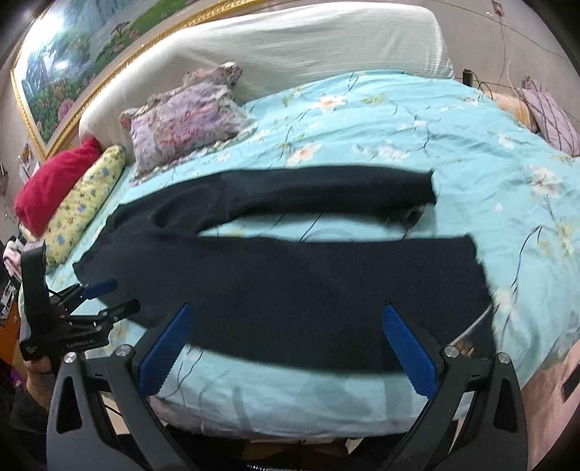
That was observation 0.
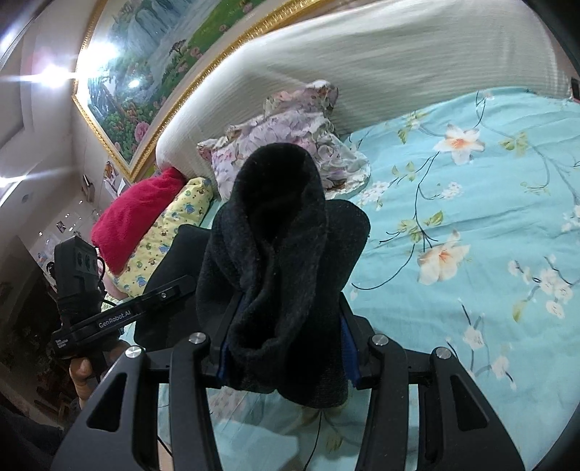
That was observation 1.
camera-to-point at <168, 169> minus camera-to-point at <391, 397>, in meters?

0.727 metres

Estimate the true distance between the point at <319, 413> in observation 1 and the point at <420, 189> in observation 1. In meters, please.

0.329 metres

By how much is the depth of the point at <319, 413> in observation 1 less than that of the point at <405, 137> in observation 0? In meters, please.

0.147 metres

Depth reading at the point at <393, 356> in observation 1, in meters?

0.064 metres

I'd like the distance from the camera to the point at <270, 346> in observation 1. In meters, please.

0.075 metres

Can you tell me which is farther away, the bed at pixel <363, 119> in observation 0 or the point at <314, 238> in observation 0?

the bed at pixel <363, 119> in observation 0

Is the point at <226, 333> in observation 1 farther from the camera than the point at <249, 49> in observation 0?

no

